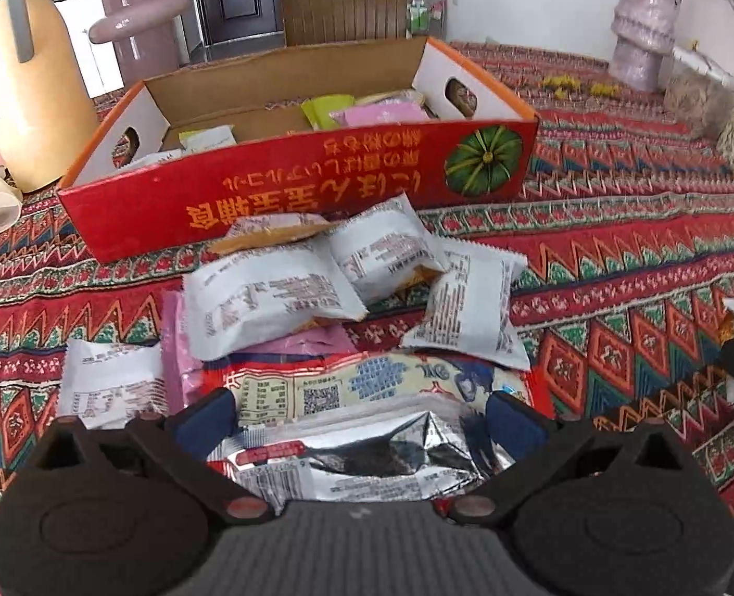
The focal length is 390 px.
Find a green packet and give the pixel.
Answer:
[326,109]

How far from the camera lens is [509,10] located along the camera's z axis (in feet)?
3.569

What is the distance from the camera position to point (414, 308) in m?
0.211

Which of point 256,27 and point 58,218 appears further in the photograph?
point 256,27

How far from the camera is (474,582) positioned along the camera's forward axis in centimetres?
4.1

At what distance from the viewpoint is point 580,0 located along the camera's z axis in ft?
2.390

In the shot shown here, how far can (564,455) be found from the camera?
7.3 cm

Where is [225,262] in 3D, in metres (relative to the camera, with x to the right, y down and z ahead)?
(-0.071, -0.018, 0.186)

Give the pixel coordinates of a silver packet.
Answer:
(367,455)

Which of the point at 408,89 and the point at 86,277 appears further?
the point at 408,89

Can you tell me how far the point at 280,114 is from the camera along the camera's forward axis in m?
0.372

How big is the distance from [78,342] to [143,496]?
17.6cm

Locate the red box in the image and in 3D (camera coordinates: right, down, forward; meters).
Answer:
(310, 187), at (-0.035, -0.069, 0.232)

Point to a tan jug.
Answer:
(29,72)

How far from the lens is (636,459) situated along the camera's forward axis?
6.4 cm

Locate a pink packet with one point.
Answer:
[383,115]

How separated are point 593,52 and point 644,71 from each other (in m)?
0.391

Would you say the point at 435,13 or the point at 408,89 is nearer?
the point at 408,89

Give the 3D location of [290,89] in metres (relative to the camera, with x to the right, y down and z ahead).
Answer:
(-0.083, -0.228, 0.376)

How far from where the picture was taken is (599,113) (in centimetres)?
40.6

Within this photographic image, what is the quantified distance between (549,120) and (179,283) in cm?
40.8

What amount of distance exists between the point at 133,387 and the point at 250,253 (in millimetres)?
89
